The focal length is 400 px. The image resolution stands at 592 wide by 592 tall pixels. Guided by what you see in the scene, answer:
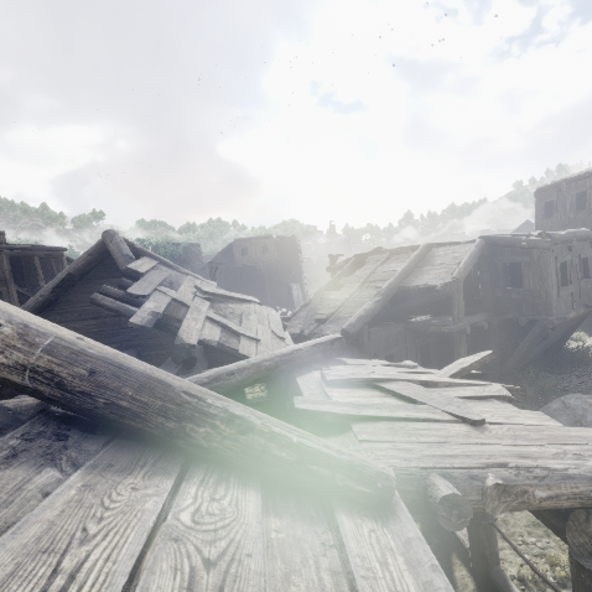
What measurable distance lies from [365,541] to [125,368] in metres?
1.73

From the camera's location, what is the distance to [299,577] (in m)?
1.73

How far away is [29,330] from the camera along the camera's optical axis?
236 centimetres

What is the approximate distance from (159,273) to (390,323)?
901 centimetres

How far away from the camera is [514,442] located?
3.80 meters

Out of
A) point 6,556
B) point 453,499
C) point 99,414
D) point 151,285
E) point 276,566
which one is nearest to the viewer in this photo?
point 6,556

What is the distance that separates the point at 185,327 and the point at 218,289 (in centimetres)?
345

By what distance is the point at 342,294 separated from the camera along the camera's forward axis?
1755 centimetres

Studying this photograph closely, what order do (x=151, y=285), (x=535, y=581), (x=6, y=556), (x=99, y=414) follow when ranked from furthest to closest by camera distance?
(x=151, y=285), (x=535, y=581), (x=99, y=414), (x=6, y=556)

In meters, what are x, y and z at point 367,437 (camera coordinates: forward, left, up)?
(3.72, -0.70, -1.39)

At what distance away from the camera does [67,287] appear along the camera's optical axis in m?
11.2

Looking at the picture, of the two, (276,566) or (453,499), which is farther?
(453,499)

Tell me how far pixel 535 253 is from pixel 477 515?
10.9 metres

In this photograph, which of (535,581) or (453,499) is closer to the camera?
(453,499)

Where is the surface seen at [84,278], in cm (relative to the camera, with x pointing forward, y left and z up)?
(1134, 563, 42)

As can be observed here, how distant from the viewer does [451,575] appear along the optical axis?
593cm

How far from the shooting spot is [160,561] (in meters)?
1.39

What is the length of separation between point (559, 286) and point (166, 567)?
620 inches

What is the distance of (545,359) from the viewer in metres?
17.2

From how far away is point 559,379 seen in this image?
14.5 meters

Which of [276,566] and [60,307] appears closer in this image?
[276,566]

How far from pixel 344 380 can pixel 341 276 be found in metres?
14.3

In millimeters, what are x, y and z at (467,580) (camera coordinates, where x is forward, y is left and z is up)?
(5781, -2752, -4574)
